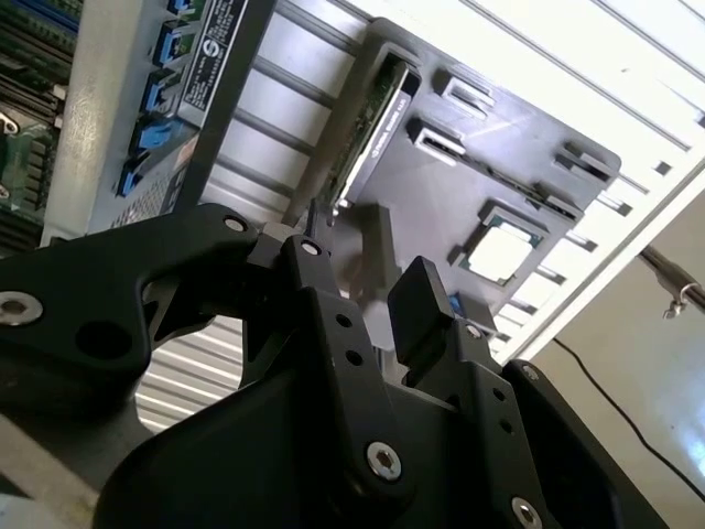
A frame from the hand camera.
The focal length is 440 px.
How much greater is the camera distance to the gpu near [373, 123] than to the surface at [141, 375]?

18.3 cm behind.

Check whether the surface at [418, 23] lies at a greater depth than the surface at [501, 498]. Write 1 for yes and 0 for no.

1

What distance separates the tray near [441, 198] from the camera?

Looks like 34.7 cm.

Is distance camera to the surface at [605, 101] smaller than 20 cm? Write 1 for yes and 0 for no.

0

